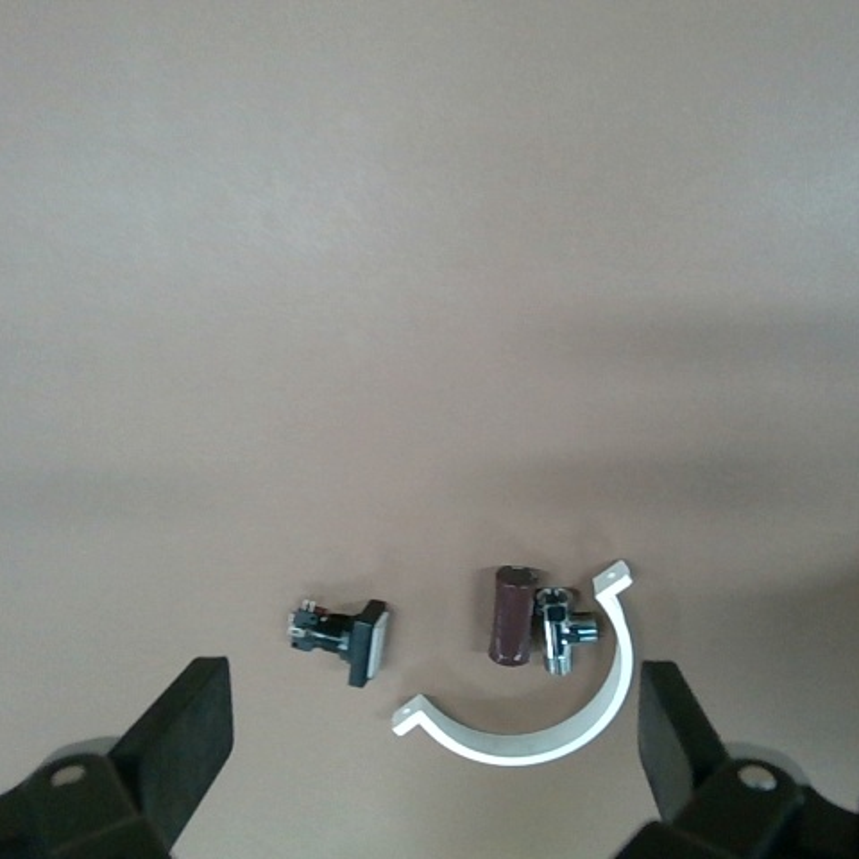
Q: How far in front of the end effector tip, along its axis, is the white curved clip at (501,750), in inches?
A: 12.5in
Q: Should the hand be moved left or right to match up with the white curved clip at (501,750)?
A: right
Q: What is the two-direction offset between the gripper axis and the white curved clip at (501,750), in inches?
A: 1.1in right; 7.5in down
